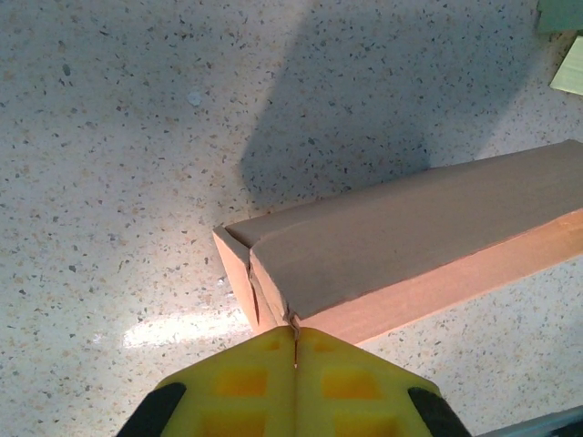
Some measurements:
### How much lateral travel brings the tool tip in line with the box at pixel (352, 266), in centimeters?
right by 1.7 centimeters

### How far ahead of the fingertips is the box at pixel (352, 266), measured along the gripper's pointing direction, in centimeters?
2.1 centimeters

